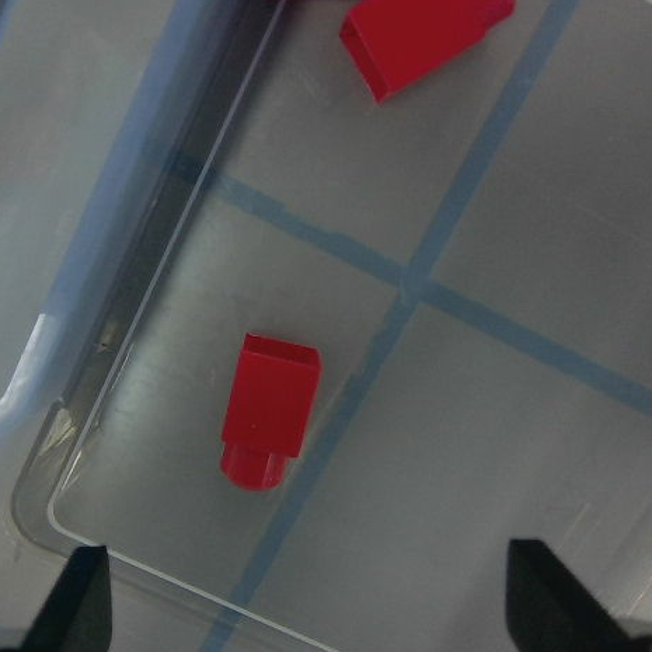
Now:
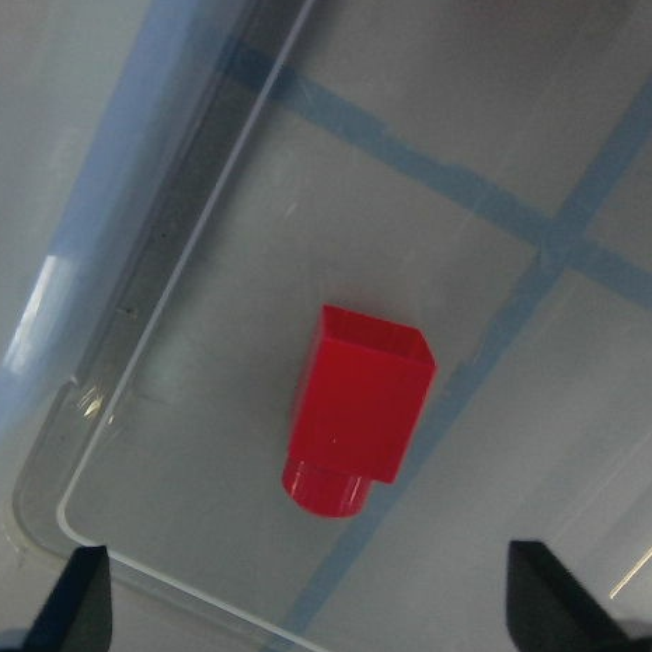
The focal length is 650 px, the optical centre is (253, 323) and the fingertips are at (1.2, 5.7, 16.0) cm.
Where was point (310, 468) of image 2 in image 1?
[240, 451]
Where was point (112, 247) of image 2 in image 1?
[91, 296]
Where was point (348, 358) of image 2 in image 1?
[261, 365]
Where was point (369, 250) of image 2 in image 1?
[277, 292]
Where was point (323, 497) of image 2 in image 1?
[250, 473]
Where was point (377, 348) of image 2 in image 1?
[280, 357]
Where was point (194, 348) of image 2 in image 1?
[153, 370]
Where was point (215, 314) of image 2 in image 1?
[168, 344]
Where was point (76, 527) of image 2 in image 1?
[63, 523]
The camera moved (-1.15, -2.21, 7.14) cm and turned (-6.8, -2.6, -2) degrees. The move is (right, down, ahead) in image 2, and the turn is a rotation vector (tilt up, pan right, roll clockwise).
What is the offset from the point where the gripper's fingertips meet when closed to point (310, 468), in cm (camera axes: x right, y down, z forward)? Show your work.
In image 1: (240, 451)
Lens distortion: small
Without the rotation = (240, 451) rotated by (6.8, 2.6, 2) degrees = (266, 372)
Disparity in y = 372 - 468 = -96 px
Pixels from centre = 372 - 323 = 49 px
Depth = (focal length * move down - pixels from centre * move ahead) / disparity = (650 * (-2.21) - 49 * 7.14) / (-96) = (-1436.5 - 349.86) / (-96) = -1786.36 / (-96) = 18.6 cm
Right of the camera = (x - centre x) * depth / focal length = (310 - 253) * 18.6 / 650 = 1.6 cm
Down from the camera = (y - centre y) * depth / focal length = (468 - 323) * 18.6 / 650 = 4.1 cm
Offset = (right, down, depth) - fingertips = (1.6, 4.1, 18.6) - (1.2, 5.7, 16.0) = (0.4, -1.6, 2.6) cm
Between the fingers? no
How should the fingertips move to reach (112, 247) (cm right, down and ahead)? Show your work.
In image 1: (91, 296)
Lens distortion: small
Without the rotation = (91, 296) rotated by (6.8, 2.6, 2) degrees = (123, 213)
Disparity in y = 213 - 247 = -34 px
Pixels from centre = 213 - 323 = -110 px
Depth = (focal length * move down - pixels from centre * move ahead) / disparity = (650 * (-2.21) - (-110) * 7.14) / (-34) = (-1436.5 - (-785.4)) / (-34) = -651.1 / (-34) = 19.2 cm
Right of the camera = (x - centre x) * depth / focal length = (112 - 253) * 19.2 / 650 = -4.2 cm
Down from the camera = (y - centre y) * depth / focal length = (247 - 323) * 19.2 / 650 = -2.2 cm
Offset = (right, down, depth) - fingertips = (-4.2, -2.2, 19.2) - (1.2, 5.7, 16.0) = (-5.4, -7.9, 3.2) cm
Between the fingers? no
